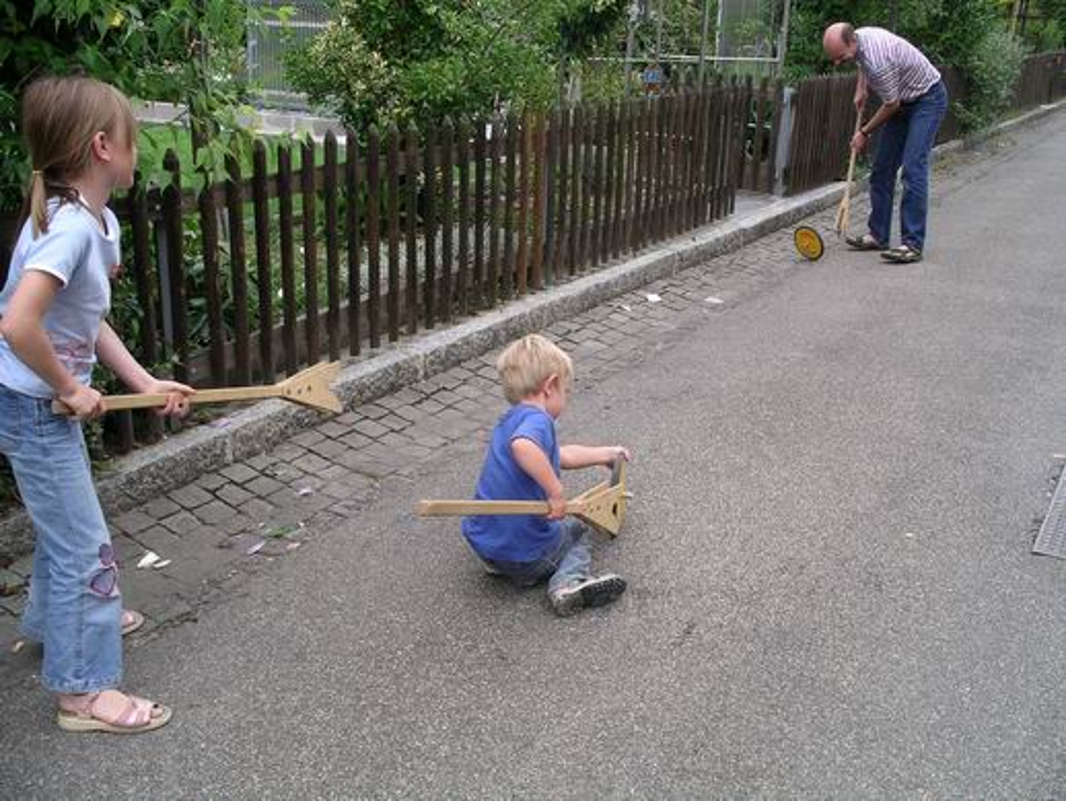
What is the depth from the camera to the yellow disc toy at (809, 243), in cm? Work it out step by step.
Opposite edges: (809, 226), (809, 261)
Actual size parallel to the image plane ≈ 28.4 cm
Apparent size = 261 - 226 = 35 px
Focal length ≈ 1040 px
Distance from the camera = focal length * actual size / apparent size = 1040 * 28.4 / 35 = 843.9 cm
